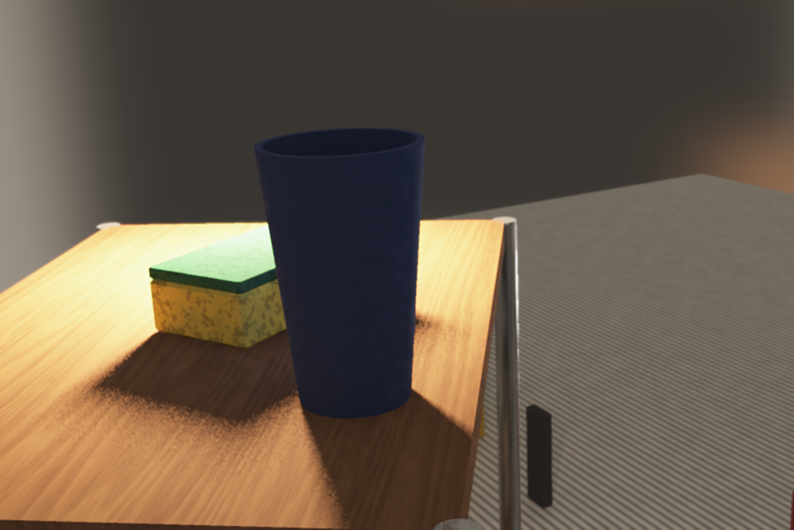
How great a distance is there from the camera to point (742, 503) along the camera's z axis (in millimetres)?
2825

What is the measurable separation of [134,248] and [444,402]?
0.329 metres

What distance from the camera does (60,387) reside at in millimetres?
465

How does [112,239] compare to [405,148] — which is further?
[112,239]

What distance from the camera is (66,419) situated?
0.432 m

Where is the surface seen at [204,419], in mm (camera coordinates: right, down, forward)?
(-77, 62, 426)

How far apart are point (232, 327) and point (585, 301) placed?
4.088 metres

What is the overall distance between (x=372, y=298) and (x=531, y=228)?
5.349m

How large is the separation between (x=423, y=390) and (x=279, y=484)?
94 millimetres

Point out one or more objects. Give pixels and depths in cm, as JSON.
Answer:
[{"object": "cup", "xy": [346, 261], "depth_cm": 39.5}]

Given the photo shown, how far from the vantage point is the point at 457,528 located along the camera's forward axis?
336mm

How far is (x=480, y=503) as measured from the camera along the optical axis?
289.2cm

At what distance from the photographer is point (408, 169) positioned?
1.299ft

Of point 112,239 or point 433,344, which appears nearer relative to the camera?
point 433,344

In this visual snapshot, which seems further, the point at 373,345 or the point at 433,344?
the point at 433,344

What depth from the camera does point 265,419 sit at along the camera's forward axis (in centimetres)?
42.3

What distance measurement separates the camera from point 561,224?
18.871 ft

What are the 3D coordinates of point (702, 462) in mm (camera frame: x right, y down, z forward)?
(882, 569, 3059)
